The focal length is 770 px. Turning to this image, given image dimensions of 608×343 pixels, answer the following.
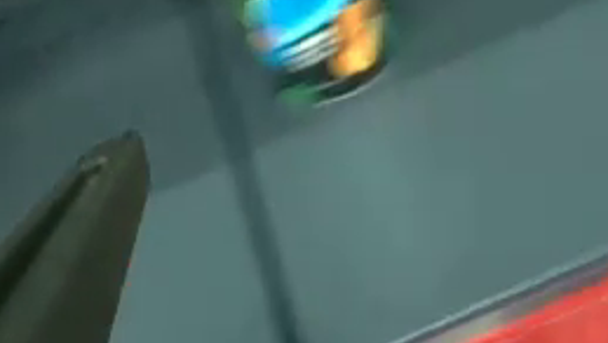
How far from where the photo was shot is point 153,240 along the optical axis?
36.0 centimetres

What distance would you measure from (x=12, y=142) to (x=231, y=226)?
0.171m

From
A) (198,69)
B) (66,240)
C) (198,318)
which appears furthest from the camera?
(198,69)

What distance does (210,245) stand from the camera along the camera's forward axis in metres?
0.344

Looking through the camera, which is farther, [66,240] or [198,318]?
[198,318]

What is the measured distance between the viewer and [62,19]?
1.617ft

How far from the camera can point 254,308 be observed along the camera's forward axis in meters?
0.312

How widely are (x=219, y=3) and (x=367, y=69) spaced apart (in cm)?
13.6

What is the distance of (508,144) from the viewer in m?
0.321

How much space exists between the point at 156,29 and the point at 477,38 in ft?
0.665

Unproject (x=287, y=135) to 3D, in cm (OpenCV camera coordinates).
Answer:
(-0.7, -1.7, 37.5)

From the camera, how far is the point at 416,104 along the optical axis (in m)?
0.357

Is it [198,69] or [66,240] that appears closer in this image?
[66,240]

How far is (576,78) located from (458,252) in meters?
0.104

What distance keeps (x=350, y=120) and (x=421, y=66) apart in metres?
0.045

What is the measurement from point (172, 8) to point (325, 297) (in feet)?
0.829

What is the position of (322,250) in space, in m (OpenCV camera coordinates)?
(0.008, 0.033, 0.319)

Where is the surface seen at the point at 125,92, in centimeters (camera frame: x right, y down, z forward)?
(-9.8, -4.3, 44.6)

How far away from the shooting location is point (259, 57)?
1.390 ft

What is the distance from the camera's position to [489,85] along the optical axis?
0.349 meters

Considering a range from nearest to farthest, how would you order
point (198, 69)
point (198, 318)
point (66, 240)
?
point (66, 240), point (198, 318), point (198, 69)

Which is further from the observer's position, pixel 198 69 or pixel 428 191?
pixel 198 69

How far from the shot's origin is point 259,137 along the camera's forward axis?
1.251 feet
